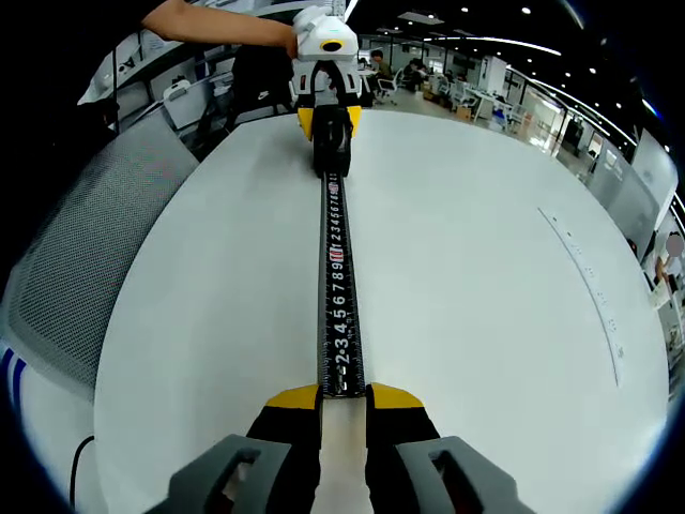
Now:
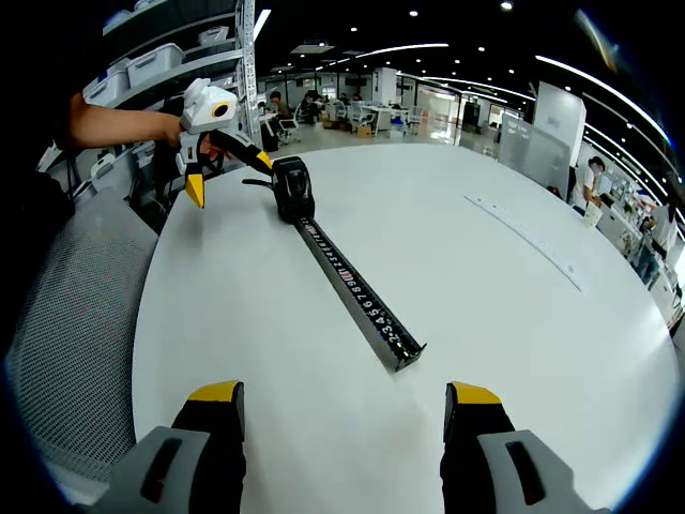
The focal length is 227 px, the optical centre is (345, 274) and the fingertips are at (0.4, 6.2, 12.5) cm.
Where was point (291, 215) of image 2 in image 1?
[320, 168]
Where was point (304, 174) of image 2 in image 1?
[343, 125]
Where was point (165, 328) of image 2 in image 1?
[161, 255]
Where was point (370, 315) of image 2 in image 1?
[333, 316]
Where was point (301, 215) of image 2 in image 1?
[330, 170]
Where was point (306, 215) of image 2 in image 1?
[337, 171]
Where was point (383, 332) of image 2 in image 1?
[335, 344]
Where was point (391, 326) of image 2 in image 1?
[348, 341]
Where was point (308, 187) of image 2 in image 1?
[346, 141]
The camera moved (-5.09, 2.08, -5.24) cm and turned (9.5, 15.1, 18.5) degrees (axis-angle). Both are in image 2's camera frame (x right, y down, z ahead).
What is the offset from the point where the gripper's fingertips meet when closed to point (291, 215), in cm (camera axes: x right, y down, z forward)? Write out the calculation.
Match in image 1: (320, 168)
Lens distortion: small
Corrected for the turn = (320, 168) rotated by (-9.5, -15.1, -18.5) degrees = (232, 227)
Disparity in x = 232 − 291 = -59 px
Pixels from centre = 232 − 345 = -113 px
Depth = (focal length × move right − pixels from centre × move ahead) ÷ disparity = (227 × (-5.09) − (-113) × (-5.24)) ÷ (-59) = (-1155.43 − 592.12) ÷ (-59) = -1747.55 ÷ (-59) = 29.6 cm
Right of the camera ≈ -7.3 cm
Down from the camera ≈ -8.0 cm
From the fingertips = (right, down, depth) − fingertips = (-7.3, -8.0, 29.6) − (0.4, 6.2, 12.5) = (-7.7, -14.2, 17.1) cm
Is that point where the fingertips would close? no
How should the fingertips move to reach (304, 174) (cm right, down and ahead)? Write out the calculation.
Match in image 1: (343, 125)
Lens distortion: large, but it has little effect on this depth
Corrected for the turn = (343, 125) rotated by (-9.5, -15.1, -18.5) degrees = (244, 184)
Disparity in x = 244 − 304 = -60 px
Pixels from centre = 244 − 345 = -101 px
Depth = (focal length × move right − pixels from centre × move ahead) ÷ disparity = (227 × (-5.09) − (-101) × (-5.24)) ÷ (-60) = (-1155.43 − 529.24) ÷ (-60) = -1684.67 ÷ (-60) = 28.1 cm
Right of the camera ≈ -5.5 cm
Down from the camera ≈ -13.5 cm
From the fingertips = (right, down, depth) − fingertips = (-5.5, -13.5, 28.1) − (0.4, 6.2, 12.5) = (-5.9, -19.7, 15.6) cm
Is that point where the fingertips would close? no
